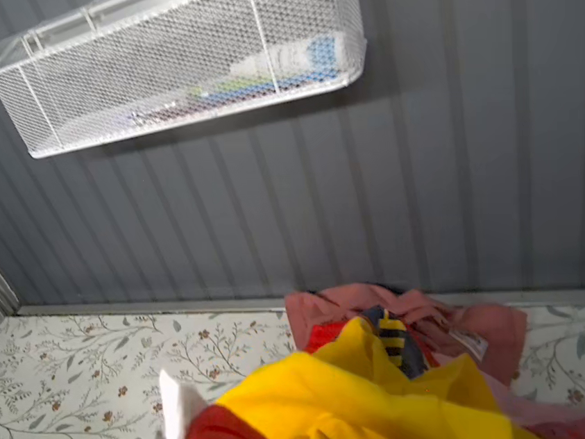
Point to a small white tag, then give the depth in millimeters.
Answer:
(178, 407), 94 millimeters

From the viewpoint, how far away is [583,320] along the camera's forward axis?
61.3 centimetres

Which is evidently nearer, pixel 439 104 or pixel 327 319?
pixel 439 104

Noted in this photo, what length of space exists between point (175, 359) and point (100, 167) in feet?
0.979

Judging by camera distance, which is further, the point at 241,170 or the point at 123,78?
the point at 241,170

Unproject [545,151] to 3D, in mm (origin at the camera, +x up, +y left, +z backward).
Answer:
(69, -254, -571)

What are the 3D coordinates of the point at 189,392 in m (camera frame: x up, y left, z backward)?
(-0.035, 0.023, -0.099)

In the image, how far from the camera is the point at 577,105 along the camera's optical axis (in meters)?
0.537

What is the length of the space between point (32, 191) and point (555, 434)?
739 mm

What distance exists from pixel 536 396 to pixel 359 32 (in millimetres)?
389

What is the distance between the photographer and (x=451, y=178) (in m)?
0.603

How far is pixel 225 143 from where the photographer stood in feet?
2.028

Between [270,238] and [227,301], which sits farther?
[227,301]

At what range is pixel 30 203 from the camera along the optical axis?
0.745 metres

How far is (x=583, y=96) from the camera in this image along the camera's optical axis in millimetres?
532

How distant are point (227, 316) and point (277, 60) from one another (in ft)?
1.422

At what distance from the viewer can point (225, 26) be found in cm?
41.1

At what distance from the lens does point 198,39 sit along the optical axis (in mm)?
431
